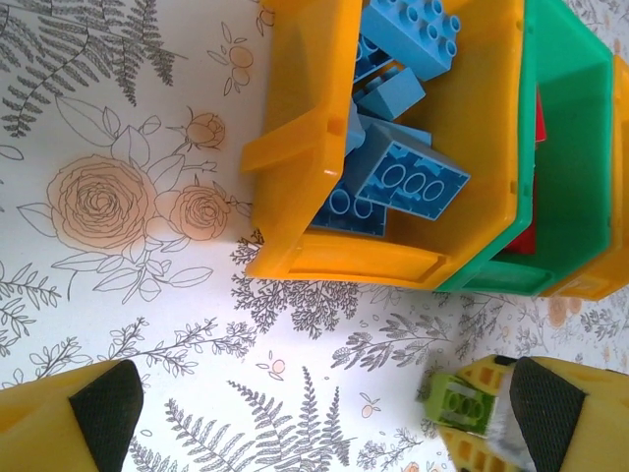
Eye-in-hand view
Should a centred tool travel away from or towards the left side of the frame to grab the orange bin at (468, 108)?
Away from
Is the orange bin at (468, 108) most distant from the right or left edge of the photo?
Left
